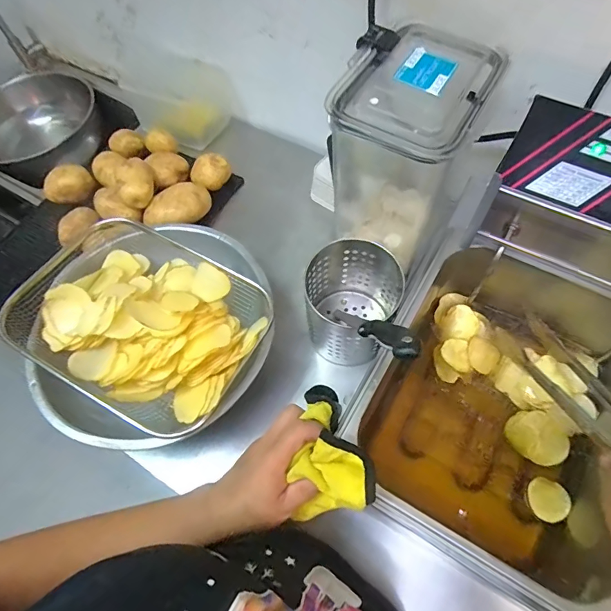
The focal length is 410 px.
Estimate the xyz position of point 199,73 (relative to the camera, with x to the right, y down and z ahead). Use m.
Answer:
(-0.198, -0.433, 0.768)

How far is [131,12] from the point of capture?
83.1 centimetres

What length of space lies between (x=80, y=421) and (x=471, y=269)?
54.1 cm

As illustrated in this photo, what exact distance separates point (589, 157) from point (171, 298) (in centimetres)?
46.5

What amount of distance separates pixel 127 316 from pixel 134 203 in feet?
0.826

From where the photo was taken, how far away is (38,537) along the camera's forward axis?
1.116ft

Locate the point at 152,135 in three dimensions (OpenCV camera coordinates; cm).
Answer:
(-26.7, -29.7, 72.0)

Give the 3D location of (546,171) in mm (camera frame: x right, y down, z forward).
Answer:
(238, -133, 399)

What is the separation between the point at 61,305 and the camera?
0.493 m

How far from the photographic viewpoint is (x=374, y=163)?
2.124ft

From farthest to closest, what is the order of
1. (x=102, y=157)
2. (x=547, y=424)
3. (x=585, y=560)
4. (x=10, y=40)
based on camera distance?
(x=10, y=40), (x=102, y=157), (x=547, y=424), (x=585, y=560)

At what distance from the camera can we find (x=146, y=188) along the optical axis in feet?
2.172

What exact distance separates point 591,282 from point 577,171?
0.128 m

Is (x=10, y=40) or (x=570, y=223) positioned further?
(x=10, y=40)

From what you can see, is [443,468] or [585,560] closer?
[585,560]

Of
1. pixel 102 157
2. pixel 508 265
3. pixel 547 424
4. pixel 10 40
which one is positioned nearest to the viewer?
pixel 547 424

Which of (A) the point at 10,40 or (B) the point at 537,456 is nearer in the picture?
(B) the point at 537,456

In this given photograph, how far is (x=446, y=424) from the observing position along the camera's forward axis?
494 mm

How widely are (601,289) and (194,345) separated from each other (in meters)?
0.458

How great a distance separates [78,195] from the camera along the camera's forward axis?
0.705 m

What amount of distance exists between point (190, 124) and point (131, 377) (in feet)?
1.723

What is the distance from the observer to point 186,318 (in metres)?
0.484

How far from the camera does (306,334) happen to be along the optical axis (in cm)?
61.7
